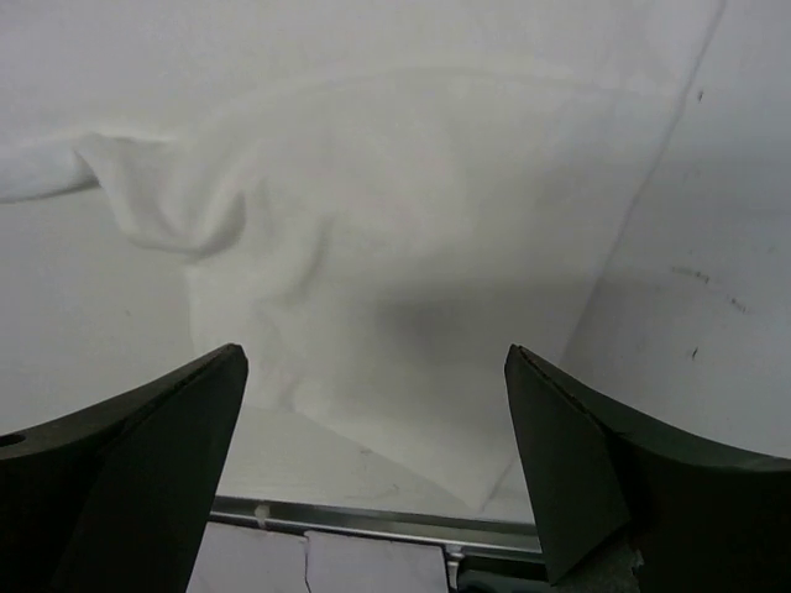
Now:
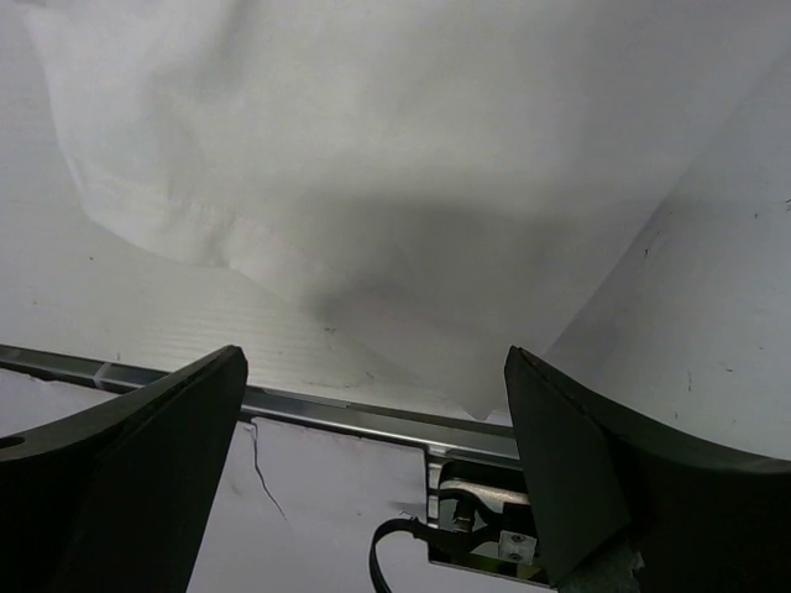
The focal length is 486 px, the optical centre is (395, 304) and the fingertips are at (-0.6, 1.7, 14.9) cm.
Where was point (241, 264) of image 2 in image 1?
[303, 409]
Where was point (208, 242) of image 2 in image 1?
[283, 395]
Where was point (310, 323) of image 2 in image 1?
[351, 448]
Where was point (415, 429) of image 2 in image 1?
[433, 531]
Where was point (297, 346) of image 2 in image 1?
[341, 469]
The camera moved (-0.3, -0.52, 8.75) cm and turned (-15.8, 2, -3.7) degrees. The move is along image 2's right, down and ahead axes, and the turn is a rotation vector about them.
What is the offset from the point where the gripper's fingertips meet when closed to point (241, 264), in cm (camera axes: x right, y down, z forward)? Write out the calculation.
Same point in image 1: (303, 409)
Lens distortion: small
With the camera's turn undone = (303, 409) rotated by (15.8, -2, 3.7) degrees = (285, 267)
Parallax in x = 285 - 241 = 44 px
Pixels from centre = 285 - 395 = -110 px
Depth = (focal length · move right - pixels from centre · move ahead) / parallax = (486 · (-0.3) - (-110) · 8.75) / 44 = (-145.8 - (-962.5)) / 44 = 816.7 / 44 = 18.6 cm
Right of the camera = (x - centre x) · depth / focal length = (241 - 395) · 18.6 / 486 = -5.9 cm
Down from the camera = (y - centre y) · depth / focal length = (264 - 304) · 18.6 / 486 = -1.5 cm
From the fingertips = (right, down, depth) - fingertips = (-5.9, -1.5, 18.6) - (-0.6, 1.7, 14.9) = (-5.3, -3.2, 3.7) cm
If I closed now, would that point be between the fingertips? no
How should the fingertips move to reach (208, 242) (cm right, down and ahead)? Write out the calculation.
Same point in image 1: (283, 395)
Lens distortion: small
With the camera's turn undone = (283, 395) rotated by (15.8, -2, 3.7) degrees = (265, 252)
Parallax in x = 265 - 208 = 57 px
Pixels from centre = 265 - 395 = -130 px
Depth = (focal length · move right - pixels from centre · move ahead) / parallax = (486 · (-0.3) - (-130) · 8.75) / 57 = (-145.8 - (-1137.5)) / 57 = 991.7 / 57 = 17.4 cm
Right of the camera = (x - centre x) · depth / focal length = (208 - 395) · 17.4 / 486 = -6.7 cm
Down from the camera = (y - centre y) · depth / focal length = (242 - 304) · 17.4 / 486 = -2.2 cm
From the fingertips = (right, down, depth) - fingertips = (-6.7, -2.2, 17.4) - (-0.6, 1.7, 14.9) = (-6.1, -3.9, 2.5) cm
If I closed now, would that point be between the fingertips? no
